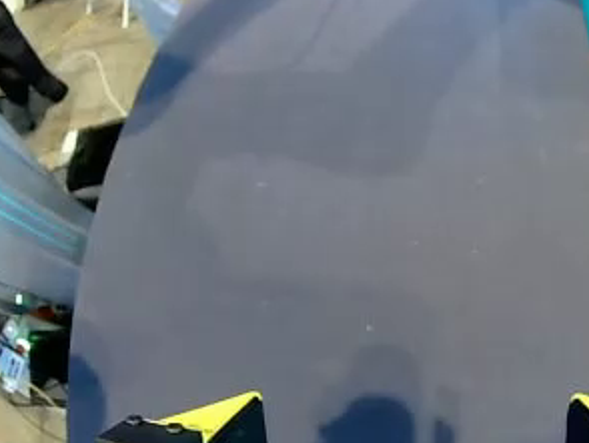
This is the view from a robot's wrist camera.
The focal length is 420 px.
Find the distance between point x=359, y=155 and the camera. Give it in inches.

18.2

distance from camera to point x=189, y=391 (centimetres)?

41.2

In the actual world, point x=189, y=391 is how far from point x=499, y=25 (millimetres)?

603

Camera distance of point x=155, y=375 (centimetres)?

42.6

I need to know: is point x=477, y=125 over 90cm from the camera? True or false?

false

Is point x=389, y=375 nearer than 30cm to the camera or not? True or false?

false

